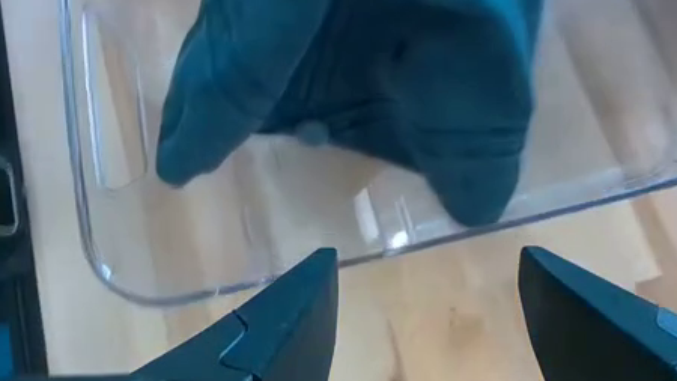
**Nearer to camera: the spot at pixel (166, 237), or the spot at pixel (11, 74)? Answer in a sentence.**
Pretty sure it's the spot at pixel (166, 237).

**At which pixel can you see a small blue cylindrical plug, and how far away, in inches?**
I don't see a small blue cylindrical plug.

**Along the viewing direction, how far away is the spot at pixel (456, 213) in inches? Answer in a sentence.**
The depth is 9.5 inches.

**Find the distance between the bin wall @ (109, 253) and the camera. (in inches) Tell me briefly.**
11.8 inches from the camera.

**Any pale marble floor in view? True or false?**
false

